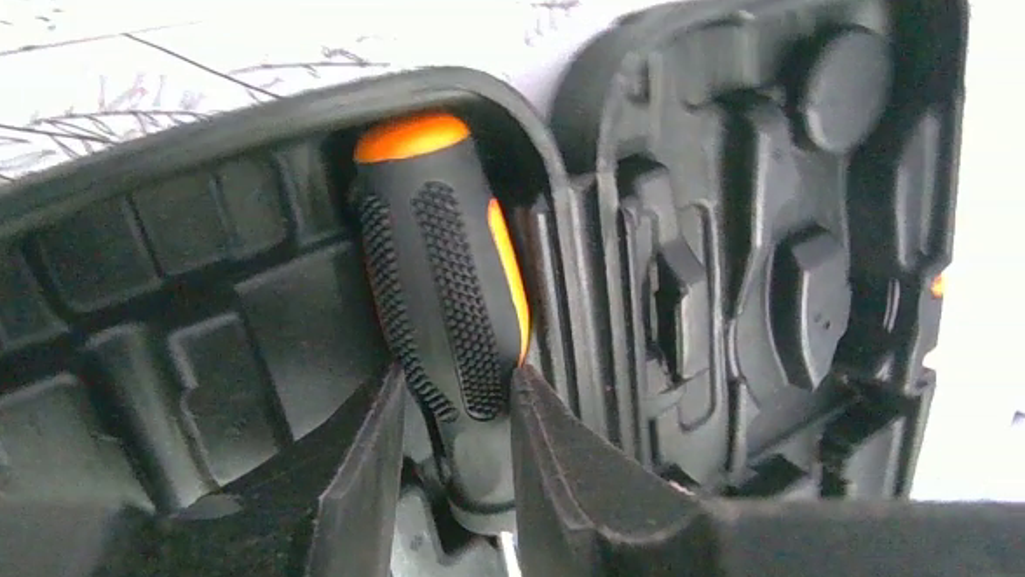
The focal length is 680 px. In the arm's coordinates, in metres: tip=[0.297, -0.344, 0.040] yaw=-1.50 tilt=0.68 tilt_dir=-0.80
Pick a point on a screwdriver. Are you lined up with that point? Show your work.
Screwdriver: pixel (441, 262)
Spot straight below the gripper: (454, 378)
Gap right in the picture ≈ -0.005 m
Gap up in the picture ≈ 0.029 m
Picture right, in the arm's axes = (cos(yaw), sin(yaw)) = (cos(-1.50), sin(-1.50)) = (0.071, -0.997)
Picture up, in the arm's axes = (-sin(yaw), cos(yaw)) = (0.997, 0.071)
Move = gap right · picture right + gap up · picture up = -0.005 · (0.071, -0.997) + 0.029 · (0.997, 0.071) = (0.029, 0.007) m
Target = tip + move = (0.297, -0.344) + (0.029, 0.007) = (0.326, -0.337) m
Distance to move = √(0.029² + 0.007²) = 0.030 m
Lined up (within 0.02 m)? 0.030 ≥ 0.02, so no
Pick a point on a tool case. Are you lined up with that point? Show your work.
Tool case: pixel (171, 441)
Spot straight below the gripper: (454, 378)
Gap right in the picture ≈ -0.058 m
Gap up in the picture ≈ 0.004 m
Picture right, in the arm's axes = (cos(yaw), sin(yaw)) = (cos(-1.50), sin(-1.50)) = (0.071, -0.997)
Picture up, in the arm's axes = (-sin(yaw), cos(yaw)) = (0.997, 0.071)
Move = gap right · picture right + gap up · picture up = -0.058 · (0.071, -0.997) + 0.004 · (0.997, 0.071) = (0.000, 0.058) m
Target = tip + move = (0.297, -0.344) + (0.000, 0.058) = (0.297, -0.286) m
Distance to move = √(0.000² + 0.058²) = 0.058 m
Lined up (within 0.02 m)? 0.058 ≥ 0.02, so no
